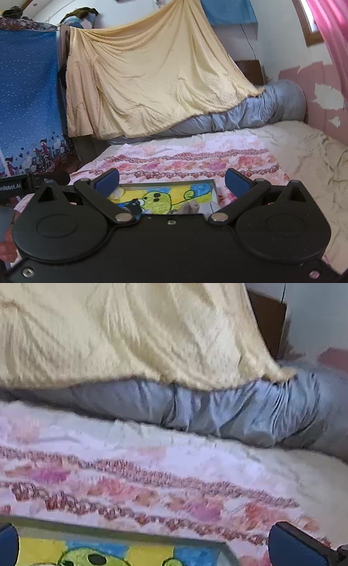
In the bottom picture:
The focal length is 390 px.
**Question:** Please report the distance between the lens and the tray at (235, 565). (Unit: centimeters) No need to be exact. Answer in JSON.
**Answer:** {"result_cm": 53}

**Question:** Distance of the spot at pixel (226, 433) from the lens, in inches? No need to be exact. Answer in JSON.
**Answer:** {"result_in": 47}

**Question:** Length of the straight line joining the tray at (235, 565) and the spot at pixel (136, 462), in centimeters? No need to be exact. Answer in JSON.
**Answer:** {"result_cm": 36}

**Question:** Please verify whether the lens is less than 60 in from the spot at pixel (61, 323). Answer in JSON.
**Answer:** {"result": true}

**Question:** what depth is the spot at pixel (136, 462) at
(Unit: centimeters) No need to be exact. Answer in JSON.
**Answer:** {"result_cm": 82}

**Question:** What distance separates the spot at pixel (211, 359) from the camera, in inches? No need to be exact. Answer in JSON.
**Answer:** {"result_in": 45}

